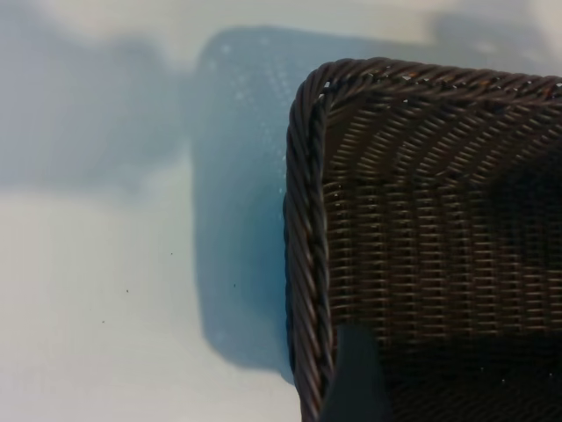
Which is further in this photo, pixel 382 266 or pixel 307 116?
pixel 382 266

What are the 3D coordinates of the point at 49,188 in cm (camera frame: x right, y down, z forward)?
(-13.6, -0.6, 26.2)

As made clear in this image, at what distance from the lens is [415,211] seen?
1.047ft

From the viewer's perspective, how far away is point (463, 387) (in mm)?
307

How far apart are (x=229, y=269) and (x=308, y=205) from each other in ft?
0.331

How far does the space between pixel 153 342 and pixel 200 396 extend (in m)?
0.044

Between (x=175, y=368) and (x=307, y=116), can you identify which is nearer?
(x=307, y=116)

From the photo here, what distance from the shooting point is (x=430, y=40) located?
14.91 inches

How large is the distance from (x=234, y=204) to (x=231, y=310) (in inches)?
2.69

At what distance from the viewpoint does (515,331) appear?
13.01 inches

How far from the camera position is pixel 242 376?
28.6 cm

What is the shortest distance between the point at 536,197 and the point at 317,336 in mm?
233

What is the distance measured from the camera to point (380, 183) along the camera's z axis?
12.27 inches

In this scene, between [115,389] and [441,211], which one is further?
[441,211]

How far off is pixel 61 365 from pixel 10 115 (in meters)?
0.143

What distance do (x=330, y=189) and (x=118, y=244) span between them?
138 millimetres

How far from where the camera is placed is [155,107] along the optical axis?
29.1 cm

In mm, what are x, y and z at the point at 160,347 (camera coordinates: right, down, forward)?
(-75, 88, 271)

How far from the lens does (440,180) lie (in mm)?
322

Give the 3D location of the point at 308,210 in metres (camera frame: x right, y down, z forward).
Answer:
(0.010, 0.005, 0.214)

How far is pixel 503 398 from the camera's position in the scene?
30.3 centimetres
